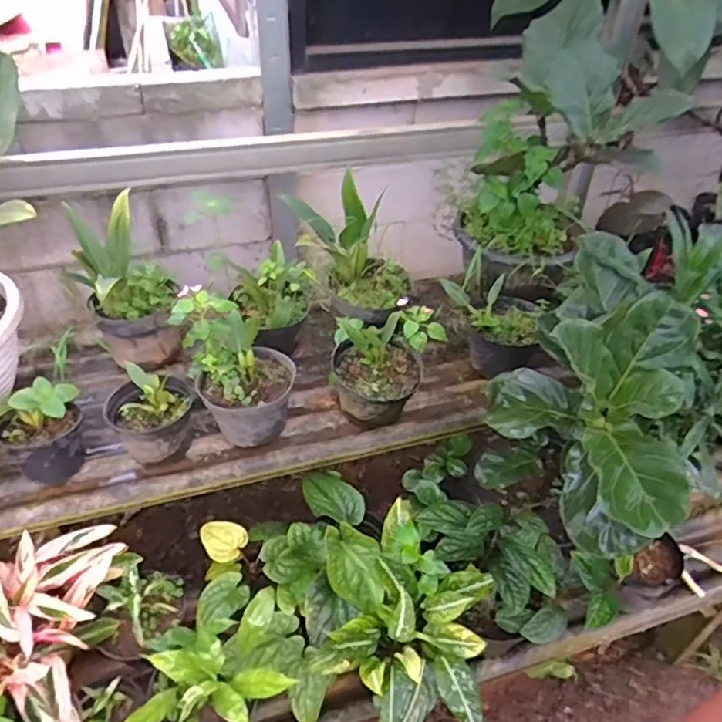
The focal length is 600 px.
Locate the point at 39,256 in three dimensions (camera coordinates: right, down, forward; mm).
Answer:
(-893, -291, 1658)

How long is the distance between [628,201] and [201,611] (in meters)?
1.233

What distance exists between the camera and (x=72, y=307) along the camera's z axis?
1.808m

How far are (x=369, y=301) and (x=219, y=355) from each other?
0.355 m

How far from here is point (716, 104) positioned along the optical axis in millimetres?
1476

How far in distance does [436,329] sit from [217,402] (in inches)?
16.49

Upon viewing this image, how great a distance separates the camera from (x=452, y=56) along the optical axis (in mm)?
1625

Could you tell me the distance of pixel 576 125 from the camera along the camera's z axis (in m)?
1.249

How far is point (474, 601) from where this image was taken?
102.8cm

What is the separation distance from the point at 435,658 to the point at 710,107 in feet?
4.722

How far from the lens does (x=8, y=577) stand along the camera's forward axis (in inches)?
40.38

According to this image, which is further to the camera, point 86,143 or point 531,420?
point 86,143

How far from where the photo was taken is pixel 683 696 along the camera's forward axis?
146.9 centimetres

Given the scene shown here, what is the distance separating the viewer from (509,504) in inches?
47.84

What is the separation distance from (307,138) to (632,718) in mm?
1575

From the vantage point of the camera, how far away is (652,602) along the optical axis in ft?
3.973

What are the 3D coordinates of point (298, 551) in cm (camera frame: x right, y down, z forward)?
(-11.5, 34.9, 109.1)

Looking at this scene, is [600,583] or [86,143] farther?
[86,143]

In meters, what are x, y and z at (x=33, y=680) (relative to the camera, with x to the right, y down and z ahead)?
(-0.502, 0.491, 0.915)

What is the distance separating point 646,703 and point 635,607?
455 mm

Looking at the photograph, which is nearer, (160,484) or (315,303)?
(160,484)

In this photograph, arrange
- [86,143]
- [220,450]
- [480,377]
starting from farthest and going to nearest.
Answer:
1. [86,143]
2. [480,377]
3. [220,450]

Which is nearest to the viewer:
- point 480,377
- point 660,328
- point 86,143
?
point 660,328
